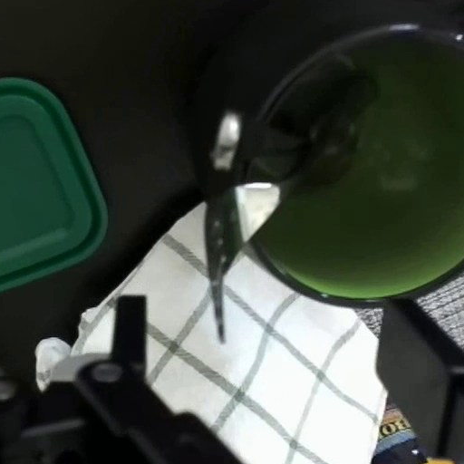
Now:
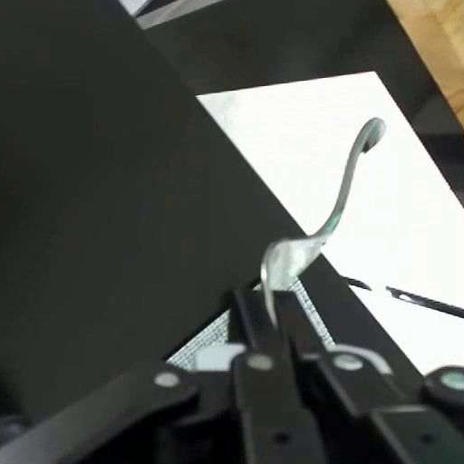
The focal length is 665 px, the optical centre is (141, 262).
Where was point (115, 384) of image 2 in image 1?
on the gripper
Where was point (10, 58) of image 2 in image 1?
out of view
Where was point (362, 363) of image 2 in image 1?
on the gripper
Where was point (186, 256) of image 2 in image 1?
out of view
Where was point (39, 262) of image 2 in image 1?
out of view
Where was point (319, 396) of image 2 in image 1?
on the gripper
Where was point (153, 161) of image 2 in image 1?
out of view
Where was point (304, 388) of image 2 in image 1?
on the gripper
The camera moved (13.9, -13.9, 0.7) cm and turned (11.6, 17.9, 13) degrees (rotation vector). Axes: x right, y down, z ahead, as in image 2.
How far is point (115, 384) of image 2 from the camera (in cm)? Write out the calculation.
Same point in image 1: it moves with the camera, so can't triangulate
Estimated depth ≈ 11.9 cm
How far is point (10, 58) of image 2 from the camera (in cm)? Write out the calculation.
Same point in image 1: out of view, so can't triangulate
Estimated depth ≈ 30.6 cm
